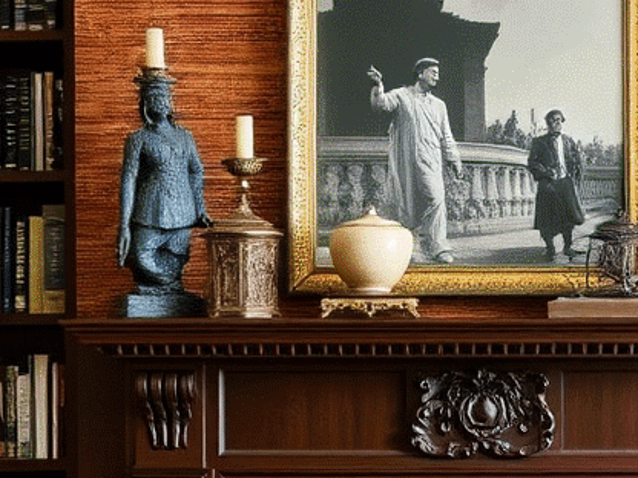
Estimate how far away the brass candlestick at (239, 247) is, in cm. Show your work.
Endpoints: (243, 157), (243, 317)
Physical size ≈ 36.8 cm
Apparent size = 317 - 157 = 160 px
Focal length ≈ 1710 px
Distance from the camera = focal length * physical size / apparent size = 1710 * 36.8 / 160 = 393.3 cm
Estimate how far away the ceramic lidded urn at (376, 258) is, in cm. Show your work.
Endpoints: (370, 208), (370, 297)
Physical size ≈ 20.4 cm
Apparent size = 297 - 208 = 89 px
Distance from the camera = focal length * physical size / apparent size = 1710 * 20.4 / 89 = 392.0 cm
